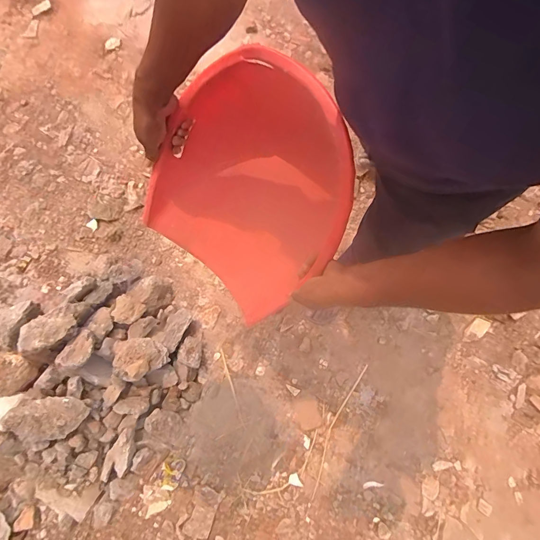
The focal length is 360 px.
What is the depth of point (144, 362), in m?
0.561
